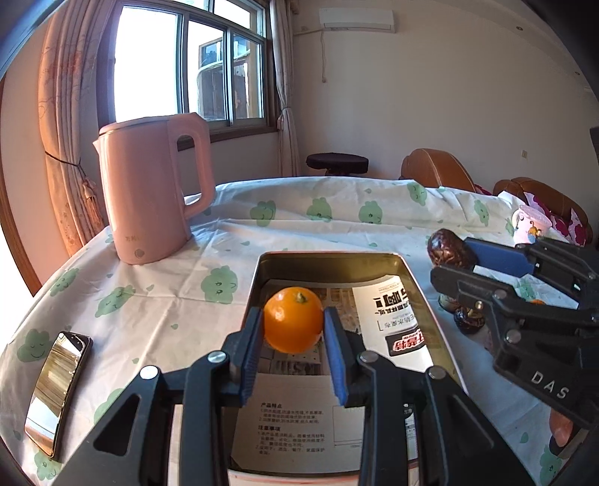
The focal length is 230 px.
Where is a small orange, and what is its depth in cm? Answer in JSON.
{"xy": [294, 317], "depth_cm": 10.8}
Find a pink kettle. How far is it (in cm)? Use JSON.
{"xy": [148, 213], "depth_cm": 27.7}
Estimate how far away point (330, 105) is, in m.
2.047
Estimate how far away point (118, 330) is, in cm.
18.8
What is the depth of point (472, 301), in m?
0.087
